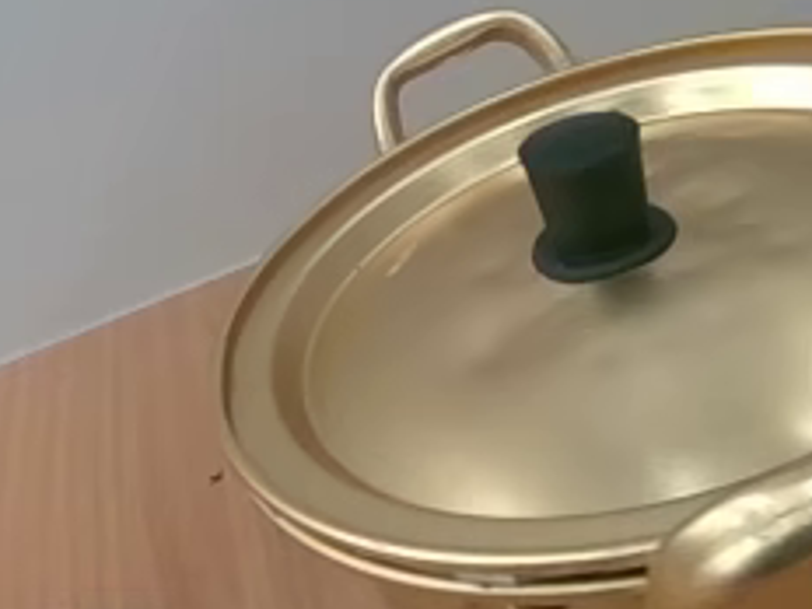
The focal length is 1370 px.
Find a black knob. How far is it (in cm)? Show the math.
Location: (586, 159)
Edge pixels: (564, 121), (615, 274)
Size in pixels = √((615 − 564)² + (274 − 121)²) = 161 px
Actual size ≈ 3.0 cm
Depth = focal length × actual size / size in pixels = 1370 × 3.0 / 161 = 25.5 cm
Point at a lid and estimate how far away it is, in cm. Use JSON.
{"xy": [687, 264], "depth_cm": 24.6}
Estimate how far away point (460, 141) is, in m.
0.33
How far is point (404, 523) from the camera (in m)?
0.23
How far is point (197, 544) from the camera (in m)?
0.36
